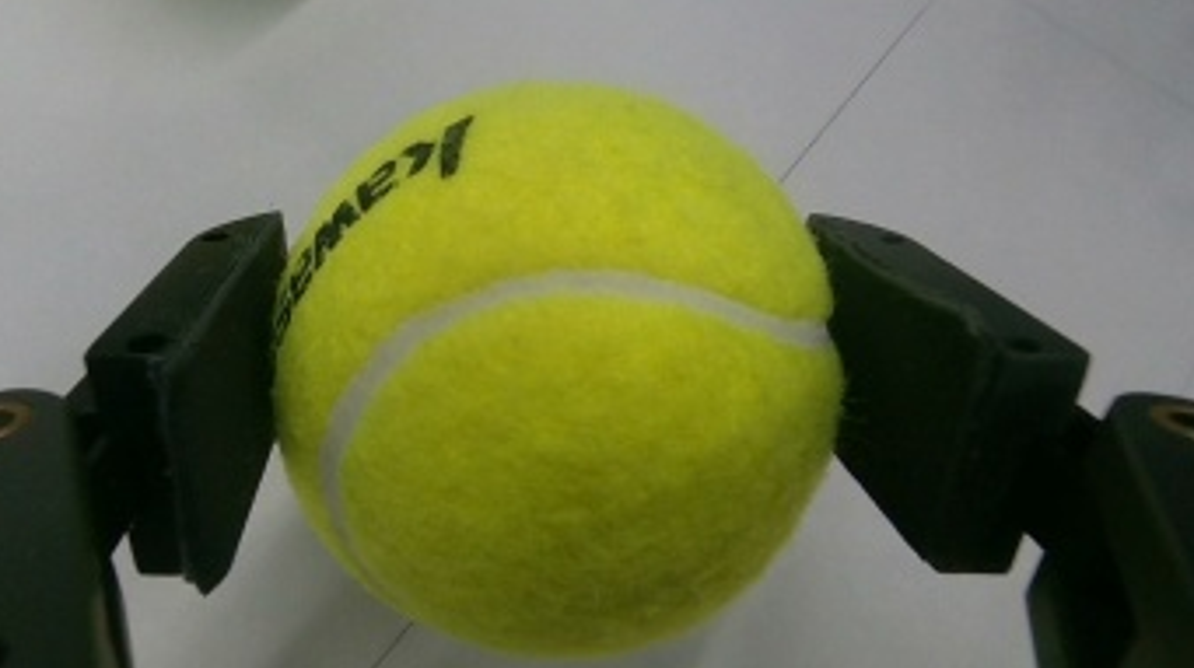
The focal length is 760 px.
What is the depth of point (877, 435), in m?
0.092
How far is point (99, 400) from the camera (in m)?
0.075
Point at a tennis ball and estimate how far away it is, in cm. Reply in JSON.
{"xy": [558, 393], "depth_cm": 7.3}
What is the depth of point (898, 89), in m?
0.184
